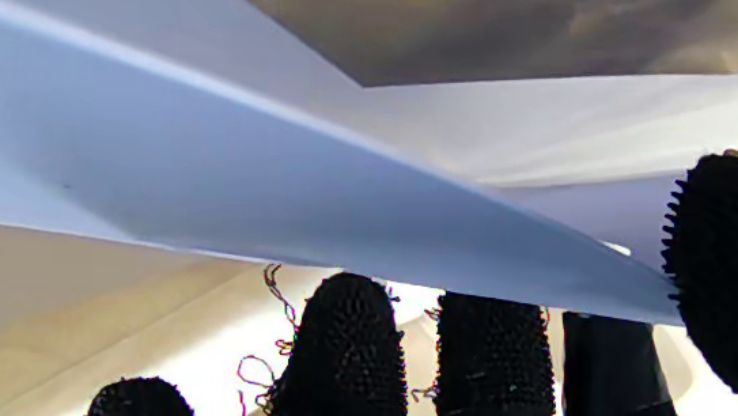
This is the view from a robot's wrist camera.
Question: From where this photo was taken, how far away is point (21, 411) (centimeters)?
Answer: It's 45.5 cm away.

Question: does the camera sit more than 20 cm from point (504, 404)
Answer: no

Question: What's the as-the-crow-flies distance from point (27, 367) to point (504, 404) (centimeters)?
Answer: Somewhere around 39.6 cm.

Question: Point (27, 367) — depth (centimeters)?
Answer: Somewhere near 46.0 cm.

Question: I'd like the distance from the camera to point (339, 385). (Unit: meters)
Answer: Estimated at 0.137 m.

